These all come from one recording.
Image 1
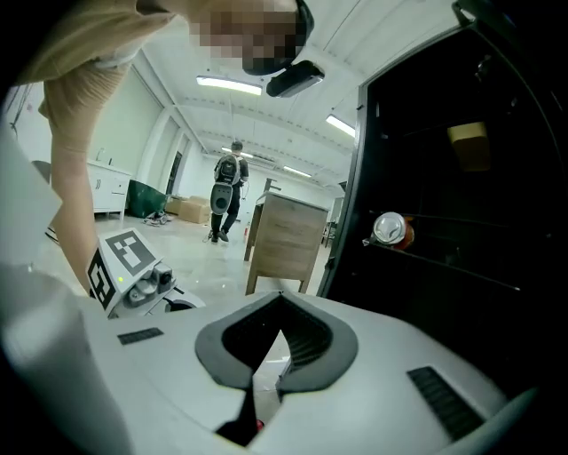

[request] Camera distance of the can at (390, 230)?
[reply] Approx. 0.20 metres
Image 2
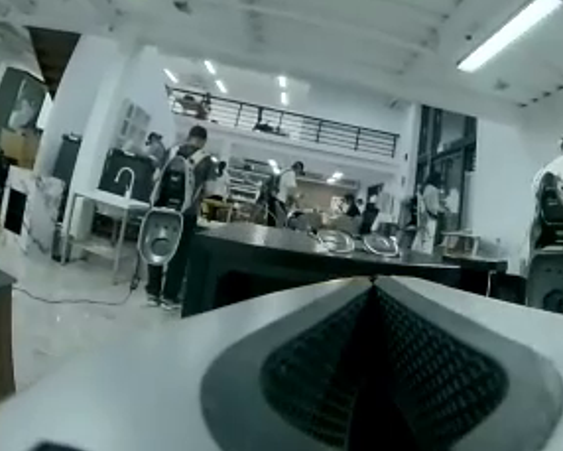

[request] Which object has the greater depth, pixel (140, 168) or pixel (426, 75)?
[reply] Pixel (140, 168)
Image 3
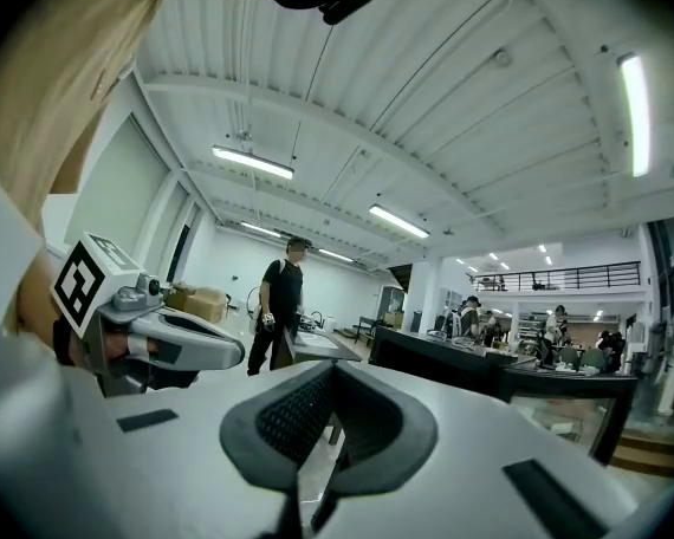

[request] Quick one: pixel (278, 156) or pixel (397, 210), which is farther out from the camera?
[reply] Pixel (397, 210)
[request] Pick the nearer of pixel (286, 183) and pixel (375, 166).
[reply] Pixel (375, 166)
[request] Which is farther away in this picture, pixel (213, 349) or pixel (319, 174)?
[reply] Pixel (319, 174)
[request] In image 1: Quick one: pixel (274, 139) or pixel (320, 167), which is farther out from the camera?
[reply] Pixel (320, 167)
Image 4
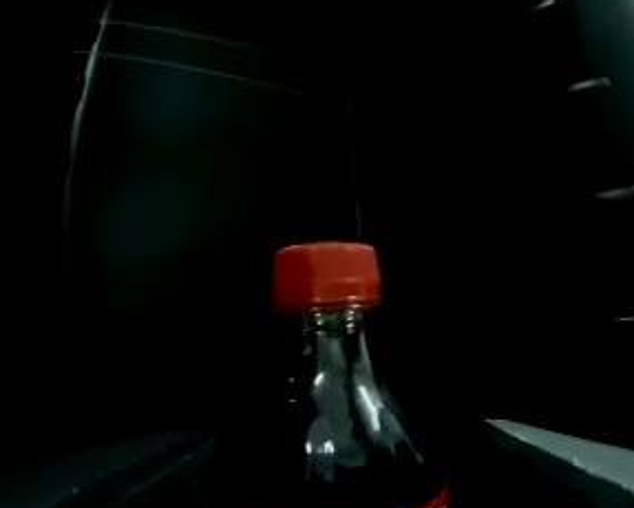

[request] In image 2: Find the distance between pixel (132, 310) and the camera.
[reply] Approx. 2.59 metres
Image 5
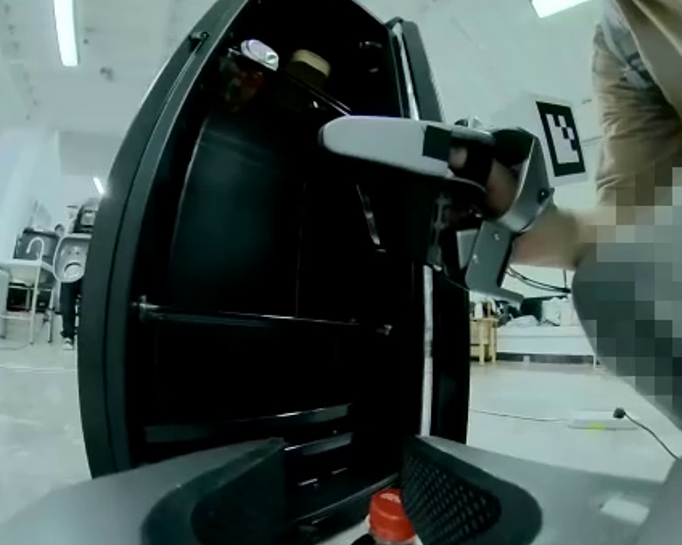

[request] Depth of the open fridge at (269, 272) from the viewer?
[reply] Approx. 0.53 metres
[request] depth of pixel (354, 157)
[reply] Approx. 0.14 metres
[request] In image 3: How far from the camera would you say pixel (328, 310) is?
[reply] Approx. 5.00 metres
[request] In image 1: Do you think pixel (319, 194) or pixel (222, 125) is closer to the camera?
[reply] Pixel (222, 125)
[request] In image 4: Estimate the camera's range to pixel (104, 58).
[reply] Approx. 0.26 metres
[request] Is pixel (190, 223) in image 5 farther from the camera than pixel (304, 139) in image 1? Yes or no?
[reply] No
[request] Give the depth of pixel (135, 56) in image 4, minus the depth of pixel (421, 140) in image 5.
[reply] 0.14 metres
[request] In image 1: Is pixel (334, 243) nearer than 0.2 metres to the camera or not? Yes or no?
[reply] No
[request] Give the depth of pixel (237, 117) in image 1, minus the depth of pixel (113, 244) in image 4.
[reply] 2.61 metres
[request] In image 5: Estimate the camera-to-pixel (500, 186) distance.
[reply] Approx. 0.14 metres
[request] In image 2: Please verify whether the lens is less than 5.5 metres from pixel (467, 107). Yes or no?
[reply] Yes
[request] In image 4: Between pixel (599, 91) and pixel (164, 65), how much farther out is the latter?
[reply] Approx. 0.14 metres
